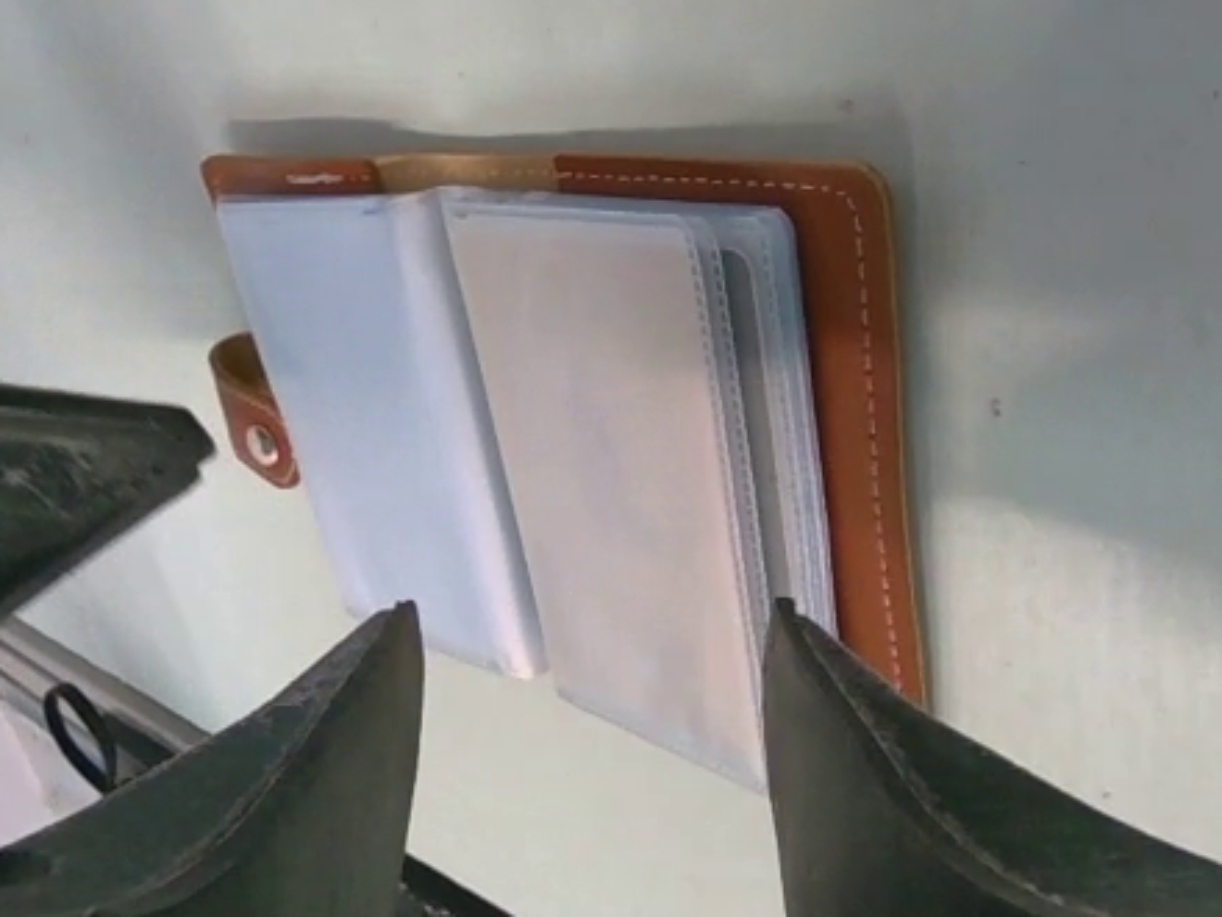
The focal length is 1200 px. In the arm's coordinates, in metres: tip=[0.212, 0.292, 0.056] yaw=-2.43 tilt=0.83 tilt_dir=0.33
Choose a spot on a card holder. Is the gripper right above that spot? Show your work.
Card holder: at (342, 268)
Going straight down, the gripper lands at: (771, 520)
Error right in the picture ≈ -0.097 m
Error up in the picture ≈ 0.008 m
Picture right, in the arm's axes = (cos(yaw), sin(yaw)) = (cos(-2.43), sin(-2.43)) = (-0.757, -0.653)
Picture up, in the arm's axes = (-sin(yaw), cos(yaw)) = (0.653, -0.757)
Move = error right × picture right + error up × picture up = -0.097 × (-0.757, -0.653) + 0.008 × (0.653, -0.757) = (0.079, 0.057) m
New position = tip + move = (0.212, 0.292) + (0.079, 0.057) = (0.291, 0.349) m
Distance to move = √(0.079² + 0.057²) = 0.097 m
Lined up (within 0.02 m)? 0.097 ≥ 0.02, so no
